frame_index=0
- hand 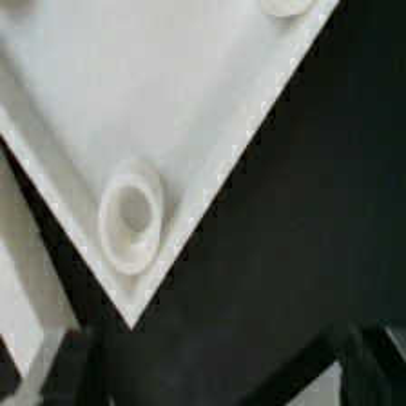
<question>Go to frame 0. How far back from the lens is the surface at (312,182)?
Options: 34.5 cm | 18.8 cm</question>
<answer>18.8 cm</answer>
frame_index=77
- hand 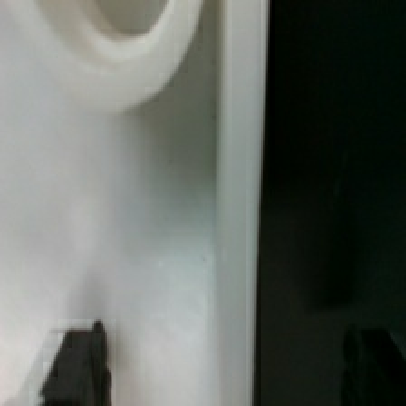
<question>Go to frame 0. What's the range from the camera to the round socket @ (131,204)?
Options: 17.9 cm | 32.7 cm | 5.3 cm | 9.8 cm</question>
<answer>17.9 cm</answer>
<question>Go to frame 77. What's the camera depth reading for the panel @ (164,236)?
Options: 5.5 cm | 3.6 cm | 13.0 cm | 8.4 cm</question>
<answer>8.4 cm</answer>
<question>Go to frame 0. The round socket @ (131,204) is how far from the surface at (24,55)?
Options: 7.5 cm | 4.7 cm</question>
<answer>7.5 cm</answer>
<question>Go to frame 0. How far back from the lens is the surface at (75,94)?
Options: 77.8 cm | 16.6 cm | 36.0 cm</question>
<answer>16.6 cm</answer>
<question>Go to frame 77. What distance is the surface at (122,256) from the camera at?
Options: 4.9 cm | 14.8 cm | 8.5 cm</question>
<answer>8.5 cm</answer>
